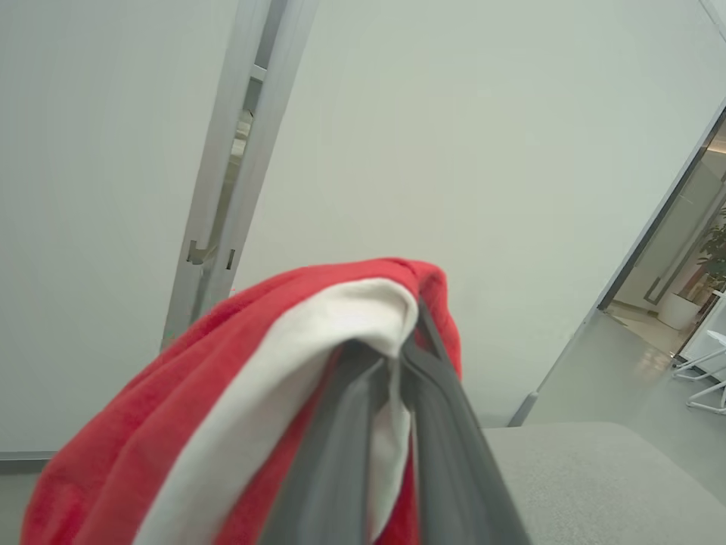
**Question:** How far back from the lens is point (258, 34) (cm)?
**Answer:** 47.9

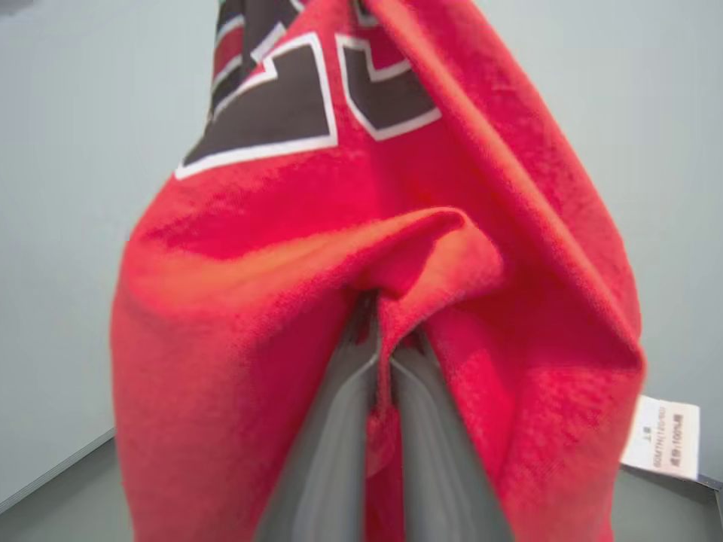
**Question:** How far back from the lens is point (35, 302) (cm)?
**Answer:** 49.1

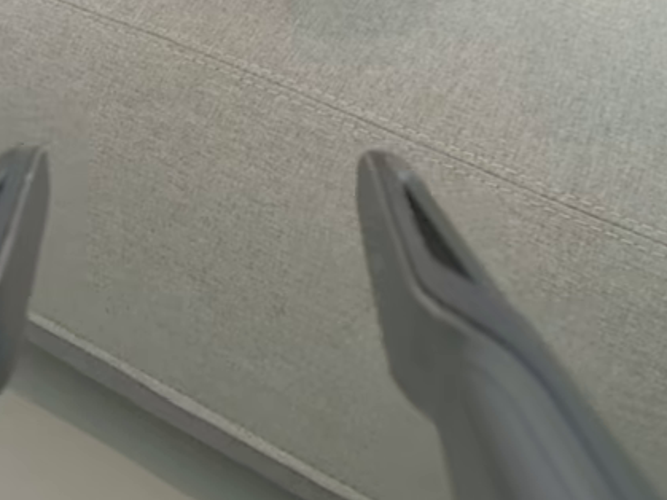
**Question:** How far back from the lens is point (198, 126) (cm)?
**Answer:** 37.1

